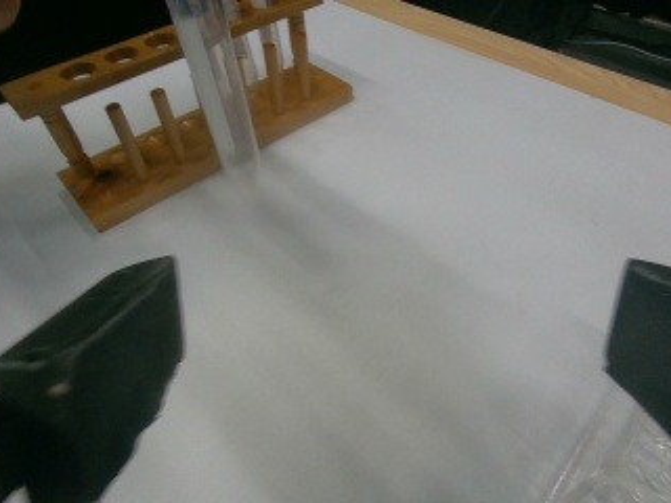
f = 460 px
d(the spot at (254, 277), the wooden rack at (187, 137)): 146 millimetres.
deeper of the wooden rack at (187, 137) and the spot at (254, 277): The wooden rack at (187, 137).
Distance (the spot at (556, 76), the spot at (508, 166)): 192 millimetres.
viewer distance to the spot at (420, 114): 395 millimetres.
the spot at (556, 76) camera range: 462 millimetres.
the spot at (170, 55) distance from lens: 315 millimetres.
